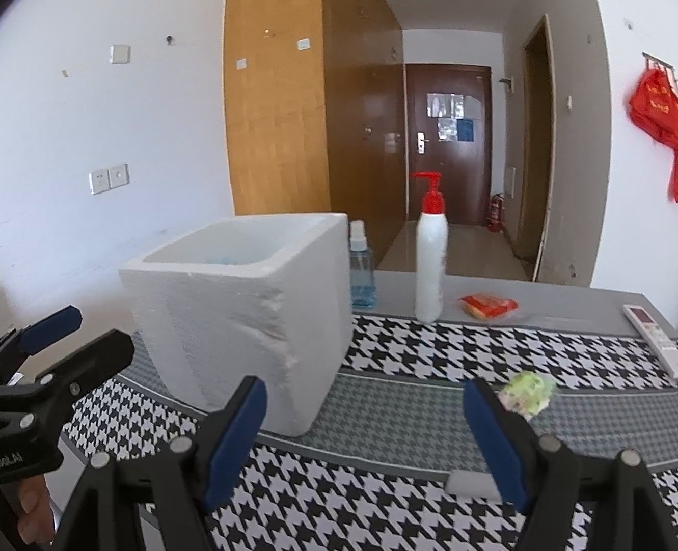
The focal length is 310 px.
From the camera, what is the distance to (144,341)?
264 millimetres

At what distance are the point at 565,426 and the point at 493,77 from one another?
385.3cm

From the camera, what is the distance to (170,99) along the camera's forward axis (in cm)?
108.5

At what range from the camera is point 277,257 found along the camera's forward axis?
0.209 metres

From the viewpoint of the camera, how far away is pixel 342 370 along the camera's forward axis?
333mm

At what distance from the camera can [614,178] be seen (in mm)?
850

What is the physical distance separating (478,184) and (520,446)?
381.8 cm

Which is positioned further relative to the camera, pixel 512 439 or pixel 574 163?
pixel 574 163

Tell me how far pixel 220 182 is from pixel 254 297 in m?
1.527

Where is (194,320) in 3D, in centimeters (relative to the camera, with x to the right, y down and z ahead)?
(-11.1, 3.2, 22.1)

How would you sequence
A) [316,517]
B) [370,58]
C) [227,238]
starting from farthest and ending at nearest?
[370,58] → [227,238] → [316,517]

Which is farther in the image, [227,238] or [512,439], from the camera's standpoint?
[227,238]

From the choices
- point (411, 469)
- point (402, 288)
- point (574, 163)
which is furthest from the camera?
point (574, 163)

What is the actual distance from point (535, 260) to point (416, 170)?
1840mm

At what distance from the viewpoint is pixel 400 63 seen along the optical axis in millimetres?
2881

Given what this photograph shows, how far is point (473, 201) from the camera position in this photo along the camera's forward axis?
11.271ft

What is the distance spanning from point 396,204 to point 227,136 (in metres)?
1.977

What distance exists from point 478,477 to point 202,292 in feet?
0.804

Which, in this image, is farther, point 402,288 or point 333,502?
point 402,288

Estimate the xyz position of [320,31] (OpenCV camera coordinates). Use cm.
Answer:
(-11.2, -113.3, 112.0)

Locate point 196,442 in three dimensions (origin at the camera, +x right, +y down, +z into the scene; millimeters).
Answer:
(-40, 45, 71)

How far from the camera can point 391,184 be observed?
9.218 ft

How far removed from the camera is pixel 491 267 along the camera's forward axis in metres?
2.374
